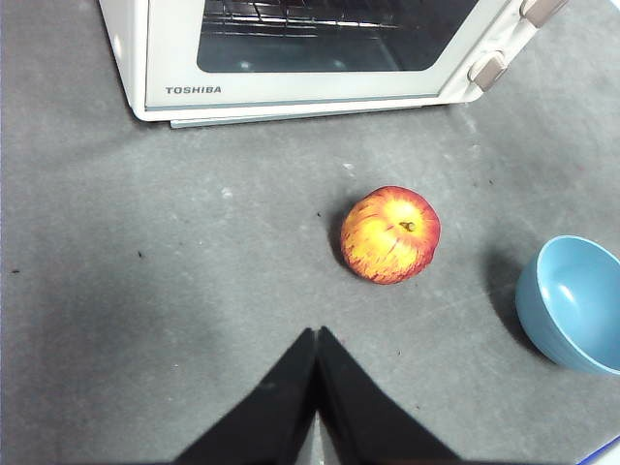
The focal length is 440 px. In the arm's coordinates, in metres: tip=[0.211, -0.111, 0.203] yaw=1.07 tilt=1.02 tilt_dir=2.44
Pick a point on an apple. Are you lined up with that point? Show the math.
Apple: pixel (390, 230)
Spot straight below the gripper: (226, 456)
Gap right in the image ≈ 0.095 m
Gap up in the image ≈ 0.145 m
Image right, in the arm's axes = (cos(yaw), sin(yaw)) = (cos(1.07), sin(1.07)) = (0.480, 0.877)
Image up, in the arm's axes = (-sin(yaw), cos(yaw)) = (-0.877, 0.480)
Move = gap right × image right + gap up × image up = 0.095 × (0.480, 0.877) + 0.145 × (-0.877, 0.480) = (-0.082, 0.153) m
Target = tip + move = (0.211, -0.111) + (-0.082, 0.153) = (0.129, 0.042) m
Length of the move = √((-0.082)² + 0.153²) = 0.174 m
Lined up (within 0.02 m)? 0.174 ≥ 0.02, so no
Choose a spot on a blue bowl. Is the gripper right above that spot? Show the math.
Blue bowl: pixel (567, 299)
Spot straight below the gripper: (226, 456)
Gap right in the image ≈ 0.308 m
Gap up in the image ≈ 0.149 m
Image right, in the arm's axes = (cos(yaw), sin(yaw)) = (cos(1.07), sin(1.07)) = (0.480, 0.877)
Image up, in the arm's axes = (-sin(yaw), cos(yaw)) = (-0.877, 0.480)
Move = gap right × image right + gap up × image up = 0.308 × (0.480, 0.877) + 0.149 × (-0.877, 0.480) = (0.017, 0.342) m
Target = tip + move = (0.211, -0.111) + (0.017, 0.342) = (0.228, 0.231) m
Length of the move = √(0.017² + 0.342²) = 0.342 m
Lined up (within 0.02 m)? 0.342 ≥ 0.02, so no
